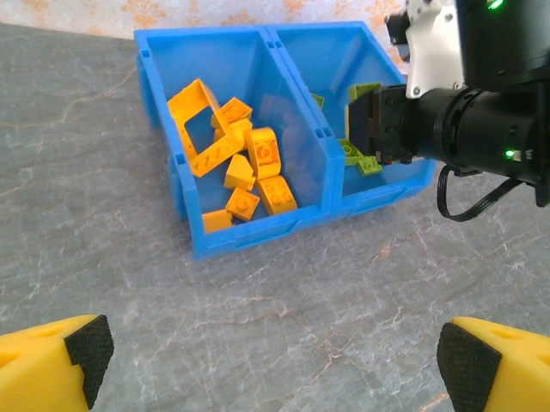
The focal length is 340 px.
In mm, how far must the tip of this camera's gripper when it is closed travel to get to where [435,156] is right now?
225

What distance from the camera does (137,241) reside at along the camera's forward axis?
1.197 feet

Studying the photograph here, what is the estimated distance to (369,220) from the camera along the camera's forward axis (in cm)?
44.8

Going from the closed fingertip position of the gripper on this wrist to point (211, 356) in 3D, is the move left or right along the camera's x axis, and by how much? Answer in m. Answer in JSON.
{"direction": "left", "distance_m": 0.059}

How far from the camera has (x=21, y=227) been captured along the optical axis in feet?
1.129

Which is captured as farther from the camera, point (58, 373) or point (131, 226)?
point (131, 226)

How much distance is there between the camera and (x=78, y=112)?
424 mm

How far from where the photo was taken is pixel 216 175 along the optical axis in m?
0.419

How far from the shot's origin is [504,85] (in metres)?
0.189

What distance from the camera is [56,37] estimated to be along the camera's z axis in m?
0.473

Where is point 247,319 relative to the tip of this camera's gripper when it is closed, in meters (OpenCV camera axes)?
(-0.025, 0.084, 0.260)

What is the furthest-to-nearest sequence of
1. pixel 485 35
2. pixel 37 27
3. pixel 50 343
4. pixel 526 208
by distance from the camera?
1. pixel 526 208
2. pixel 37 27
3. pixel 485 35
4. pixel 50 343

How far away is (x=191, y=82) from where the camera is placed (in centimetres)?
42.1

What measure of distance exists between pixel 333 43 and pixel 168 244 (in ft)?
1.134

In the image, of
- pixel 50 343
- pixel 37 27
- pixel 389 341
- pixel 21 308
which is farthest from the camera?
pixel 37 27

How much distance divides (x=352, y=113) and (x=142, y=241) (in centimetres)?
25.8

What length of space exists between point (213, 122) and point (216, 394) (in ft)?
1.019

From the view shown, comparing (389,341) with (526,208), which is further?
(526,208)

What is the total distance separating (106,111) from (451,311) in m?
0.503

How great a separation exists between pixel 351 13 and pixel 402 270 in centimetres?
39.2

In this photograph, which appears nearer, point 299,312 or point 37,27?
point 299,312

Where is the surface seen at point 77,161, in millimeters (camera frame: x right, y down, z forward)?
(-225, -53, 392)

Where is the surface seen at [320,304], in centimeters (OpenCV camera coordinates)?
(5.6, 10.9, 37.9)

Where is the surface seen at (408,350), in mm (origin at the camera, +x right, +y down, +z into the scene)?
(155, 162, 377)

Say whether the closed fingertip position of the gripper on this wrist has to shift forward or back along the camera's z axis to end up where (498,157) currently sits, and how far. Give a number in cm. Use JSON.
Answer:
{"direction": "forward", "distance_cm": 11.7}

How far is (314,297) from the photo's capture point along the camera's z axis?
38.1 cm

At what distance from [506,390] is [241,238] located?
28.4cm
